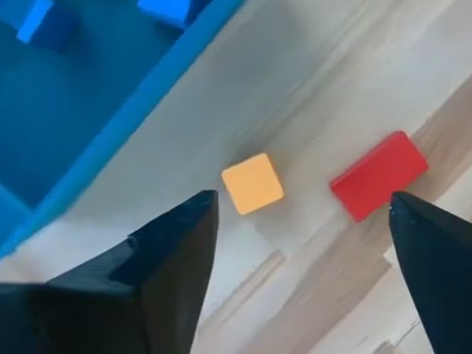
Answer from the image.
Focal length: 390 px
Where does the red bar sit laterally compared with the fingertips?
Best guess: 5.6 cm to the right.
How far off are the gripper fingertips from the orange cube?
The orange cube is 12.4 cm away.
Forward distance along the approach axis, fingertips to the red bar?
About 12.9 cm.
